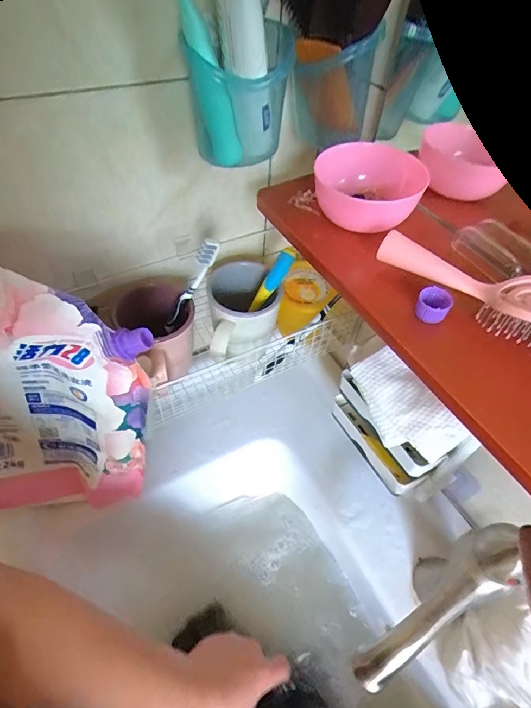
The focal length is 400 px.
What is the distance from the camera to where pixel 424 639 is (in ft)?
0.971

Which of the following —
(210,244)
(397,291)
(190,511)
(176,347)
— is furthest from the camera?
(190,511)

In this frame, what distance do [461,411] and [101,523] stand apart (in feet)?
1.339

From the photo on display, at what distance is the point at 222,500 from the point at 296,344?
23.4 centimetres

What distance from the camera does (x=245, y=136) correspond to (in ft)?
1.074

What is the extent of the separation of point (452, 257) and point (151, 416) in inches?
12.74

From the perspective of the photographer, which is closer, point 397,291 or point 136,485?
point 397,291

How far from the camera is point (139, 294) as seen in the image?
1.421 feet

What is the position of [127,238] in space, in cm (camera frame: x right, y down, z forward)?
(-14.3, -12.0, 41.8)

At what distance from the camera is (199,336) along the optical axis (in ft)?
1.875

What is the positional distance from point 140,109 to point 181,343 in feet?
0.693

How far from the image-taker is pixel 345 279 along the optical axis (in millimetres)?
310

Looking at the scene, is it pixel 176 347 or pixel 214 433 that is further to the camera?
pixel 214 433

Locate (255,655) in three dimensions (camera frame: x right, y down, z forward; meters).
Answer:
(-0.010, 0.297, 0.398)

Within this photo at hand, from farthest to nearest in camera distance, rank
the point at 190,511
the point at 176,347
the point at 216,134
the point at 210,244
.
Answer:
1. the point at 190,511
2. the point at 176,347
3. the point at 210,244
4. the point at 216,134

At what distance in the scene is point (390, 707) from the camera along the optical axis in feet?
1.345

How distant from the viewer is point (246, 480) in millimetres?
544

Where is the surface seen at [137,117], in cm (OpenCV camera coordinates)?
(-10.6, -19.5, 33.2)

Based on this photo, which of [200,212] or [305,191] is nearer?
[305,191]

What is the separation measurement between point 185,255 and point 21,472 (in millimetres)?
288

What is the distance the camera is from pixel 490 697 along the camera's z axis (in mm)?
352

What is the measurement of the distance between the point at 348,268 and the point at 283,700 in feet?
1.419

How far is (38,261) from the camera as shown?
0.393m
